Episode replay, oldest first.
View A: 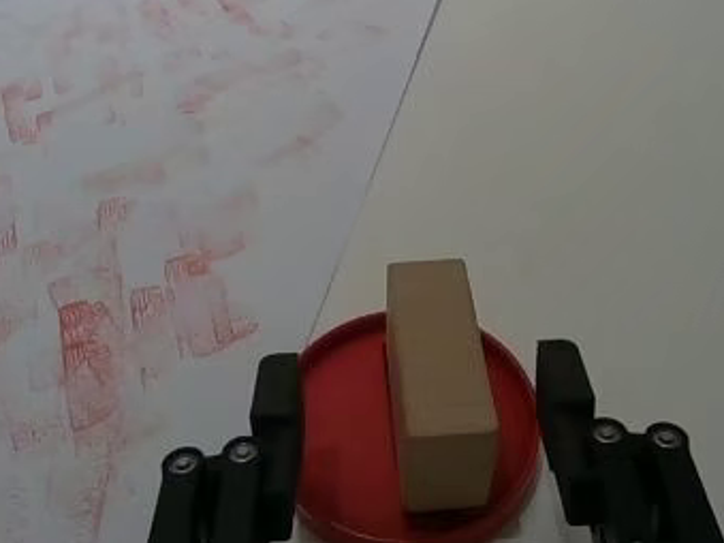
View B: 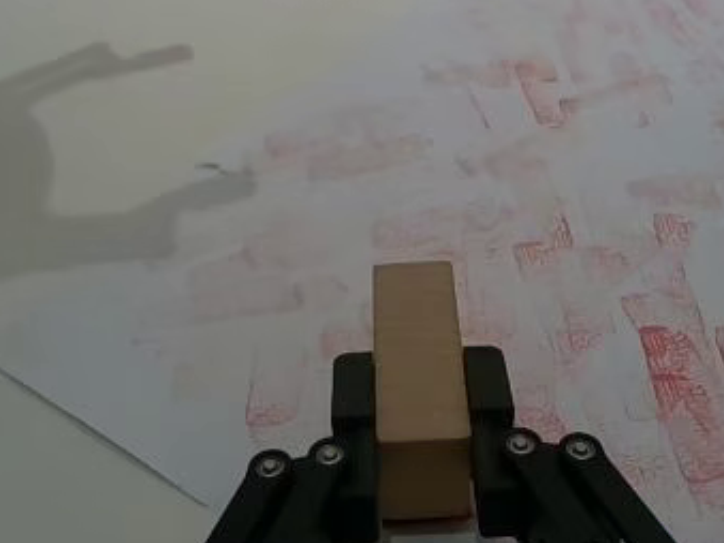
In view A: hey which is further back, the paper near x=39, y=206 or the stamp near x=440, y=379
The paper
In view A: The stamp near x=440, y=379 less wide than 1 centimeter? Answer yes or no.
No
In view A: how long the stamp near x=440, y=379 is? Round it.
Approximately 5 centimeters
